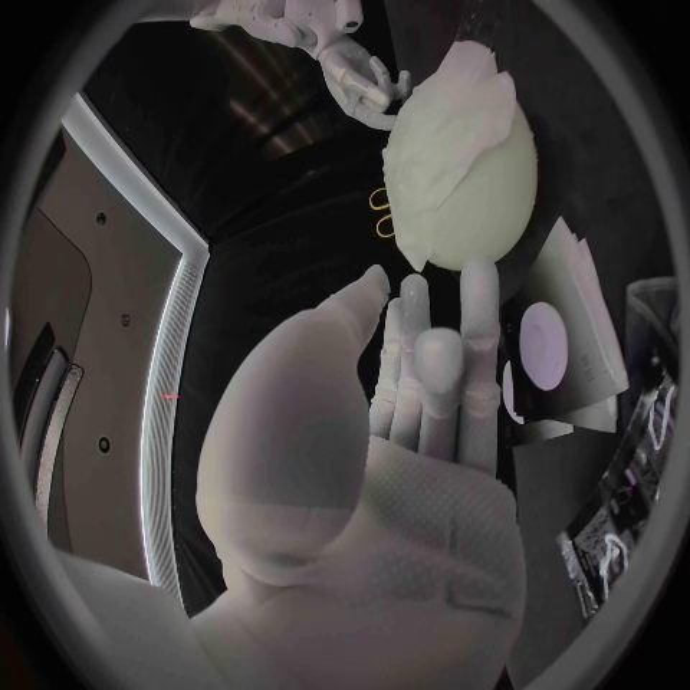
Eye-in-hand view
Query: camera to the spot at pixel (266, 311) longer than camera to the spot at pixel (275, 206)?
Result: no
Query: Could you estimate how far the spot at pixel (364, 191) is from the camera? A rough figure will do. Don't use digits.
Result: one thousand thirteen millimetres
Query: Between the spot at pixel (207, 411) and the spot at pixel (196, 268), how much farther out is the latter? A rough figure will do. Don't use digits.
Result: three hundred fifty-four millimetres
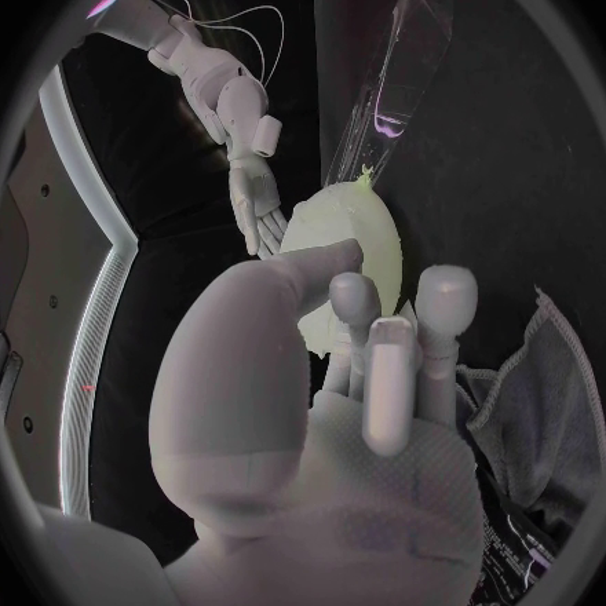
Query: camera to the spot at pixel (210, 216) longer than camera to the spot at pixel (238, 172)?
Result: yes
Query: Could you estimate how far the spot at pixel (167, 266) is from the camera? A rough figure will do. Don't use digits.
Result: one thousand one hundred sixty-five millimetres
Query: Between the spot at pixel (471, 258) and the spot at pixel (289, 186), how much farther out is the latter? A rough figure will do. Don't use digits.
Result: one thousand ninety-six millimetres
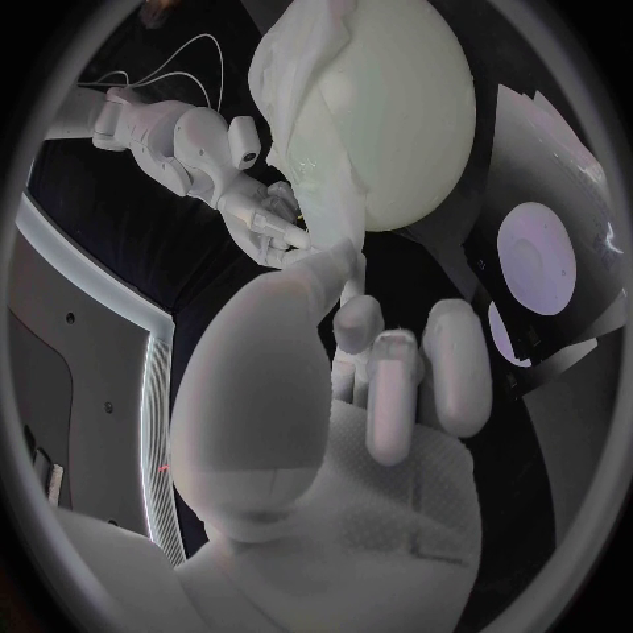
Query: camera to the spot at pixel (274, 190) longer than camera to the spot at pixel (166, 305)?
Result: no
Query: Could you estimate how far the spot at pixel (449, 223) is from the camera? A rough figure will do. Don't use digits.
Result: one hundred eighty-nine millimetres
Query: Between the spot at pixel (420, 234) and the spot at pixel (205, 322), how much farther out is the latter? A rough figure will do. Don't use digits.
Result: one thousand eighty-seven millimetres
